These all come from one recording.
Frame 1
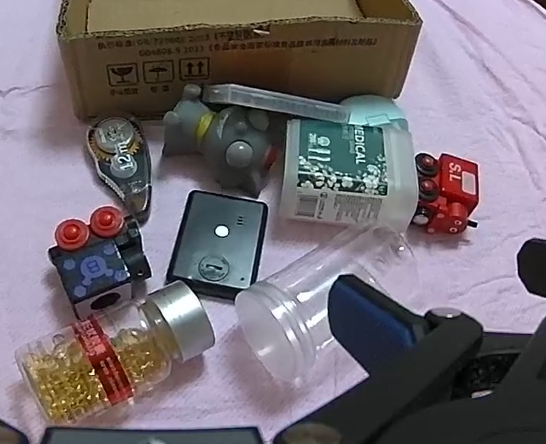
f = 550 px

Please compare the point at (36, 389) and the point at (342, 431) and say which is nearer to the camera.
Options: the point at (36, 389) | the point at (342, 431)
the point at (342, 431)
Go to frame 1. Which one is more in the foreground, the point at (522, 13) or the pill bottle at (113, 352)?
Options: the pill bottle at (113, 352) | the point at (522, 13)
the pill bottle at (113, 352)
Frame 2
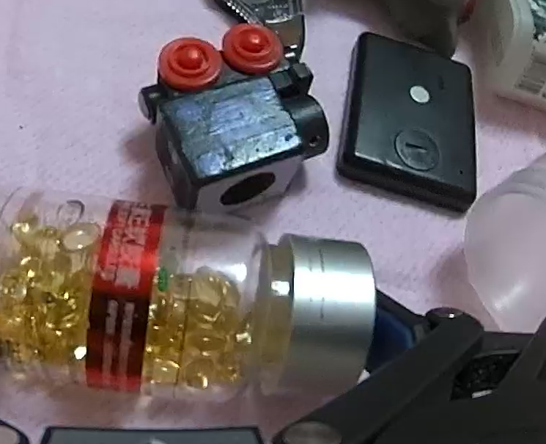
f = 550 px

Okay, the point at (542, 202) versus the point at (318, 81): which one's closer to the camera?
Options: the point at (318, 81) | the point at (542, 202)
the point at (542, 202)
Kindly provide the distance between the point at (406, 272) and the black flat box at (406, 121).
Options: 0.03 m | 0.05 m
0.05 m
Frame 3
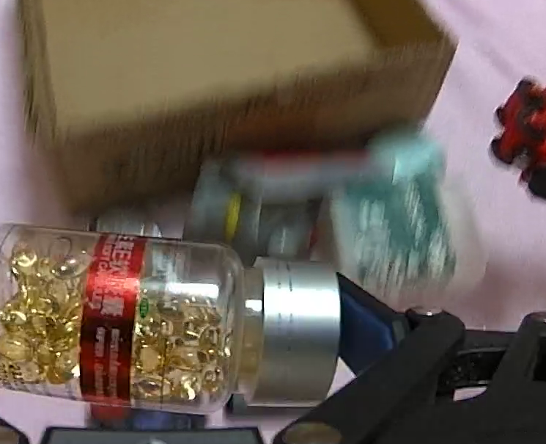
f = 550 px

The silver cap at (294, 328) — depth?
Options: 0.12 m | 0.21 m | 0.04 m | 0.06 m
0.12 m
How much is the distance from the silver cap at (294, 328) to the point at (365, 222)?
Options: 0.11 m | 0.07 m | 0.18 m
0.18 m
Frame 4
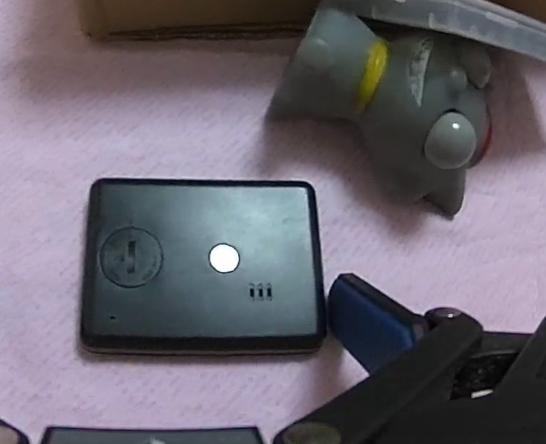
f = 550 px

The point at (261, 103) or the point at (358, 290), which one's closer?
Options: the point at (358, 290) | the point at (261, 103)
the point at (358, 290)
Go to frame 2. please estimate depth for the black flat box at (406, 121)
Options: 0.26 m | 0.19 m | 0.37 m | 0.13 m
0.19 m
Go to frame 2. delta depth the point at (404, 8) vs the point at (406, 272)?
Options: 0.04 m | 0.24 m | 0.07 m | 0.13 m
0.04 m
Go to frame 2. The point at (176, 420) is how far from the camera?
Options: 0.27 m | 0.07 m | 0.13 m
0.13 m
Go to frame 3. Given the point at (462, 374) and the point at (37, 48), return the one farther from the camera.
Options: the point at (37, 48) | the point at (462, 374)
the point at (37, 48)
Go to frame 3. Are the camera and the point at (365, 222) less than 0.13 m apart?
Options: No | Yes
No
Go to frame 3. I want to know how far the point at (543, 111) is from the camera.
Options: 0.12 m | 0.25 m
0.25 m
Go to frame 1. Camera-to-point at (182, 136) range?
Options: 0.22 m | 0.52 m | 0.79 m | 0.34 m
0.34 m
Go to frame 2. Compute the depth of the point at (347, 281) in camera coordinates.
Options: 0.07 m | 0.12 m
0.12 m
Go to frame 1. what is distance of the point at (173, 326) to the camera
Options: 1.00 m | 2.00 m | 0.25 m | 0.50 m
0.25 m
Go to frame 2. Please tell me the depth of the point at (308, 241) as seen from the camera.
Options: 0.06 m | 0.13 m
0.13 m
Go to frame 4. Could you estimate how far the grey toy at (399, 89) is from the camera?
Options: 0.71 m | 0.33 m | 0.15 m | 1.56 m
0.15 m
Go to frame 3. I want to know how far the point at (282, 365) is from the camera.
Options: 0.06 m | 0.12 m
0.12 m
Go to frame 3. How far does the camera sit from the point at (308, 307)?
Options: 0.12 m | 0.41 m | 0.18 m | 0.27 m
0.12 m
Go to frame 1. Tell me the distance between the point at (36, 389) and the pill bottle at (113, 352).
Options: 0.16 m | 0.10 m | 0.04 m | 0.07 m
0.04 m
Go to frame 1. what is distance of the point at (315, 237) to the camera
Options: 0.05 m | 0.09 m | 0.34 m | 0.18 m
0.34 m
